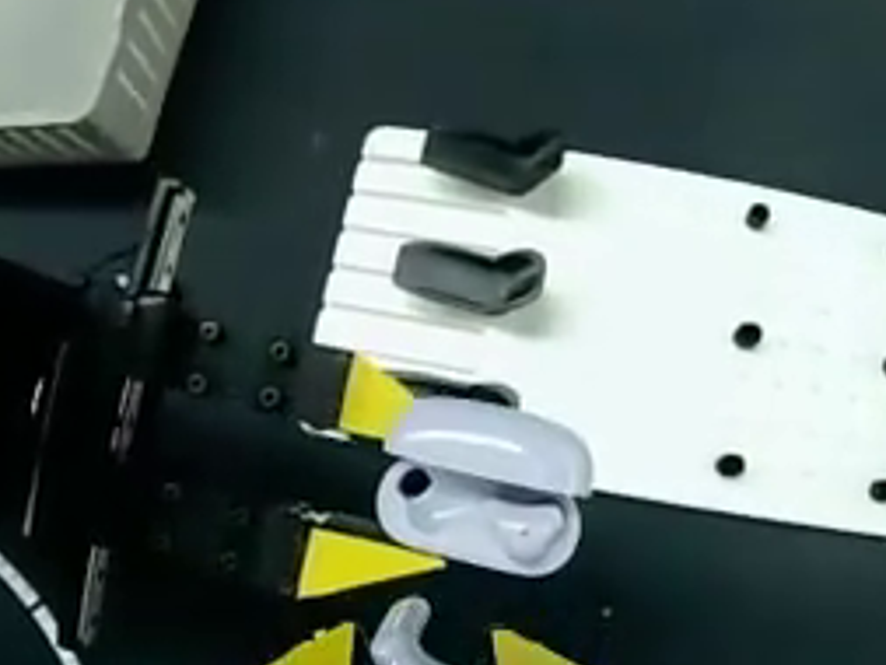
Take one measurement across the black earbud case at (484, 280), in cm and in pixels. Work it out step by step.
Real size ≈ 6.7 cm
Edge pixels: (393, 272), (543, 286)
Size in the image = √((543 - 393)² + (286 - 272)²) = 151 px
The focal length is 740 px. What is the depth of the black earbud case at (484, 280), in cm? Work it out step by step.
Depth = focal length · real size / size in the image = 740 · 6.7 / 151 = 32.8 cm
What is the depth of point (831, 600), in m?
0.299
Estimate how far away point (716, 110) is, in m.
0.357
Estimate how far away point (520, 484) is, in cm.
16.3
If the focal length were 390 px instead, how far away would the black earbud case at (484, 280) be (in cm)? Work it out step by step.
Depth = focal length · real size / size in the image = 390 · 6.7 / 151 = 17.3 cm
